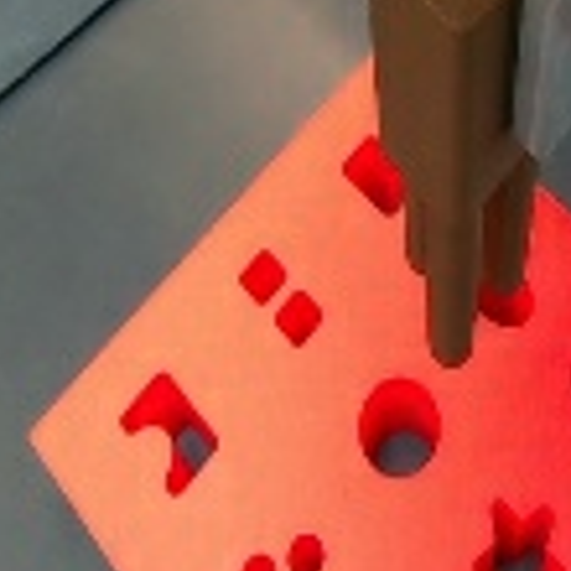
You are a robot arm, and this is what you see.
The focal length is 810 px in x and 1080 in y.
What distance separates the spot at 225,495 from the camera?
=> around 357 millimeters
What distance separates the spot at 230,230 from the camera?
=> around 405 millimeters
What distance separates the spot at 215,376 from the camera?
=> around 378 millimeters
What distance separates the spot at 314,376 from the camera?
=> around 370 millimeters
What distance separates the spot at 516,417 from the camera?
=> around 346 millimeters
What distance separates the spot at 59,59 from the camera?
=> around 533 millimeters
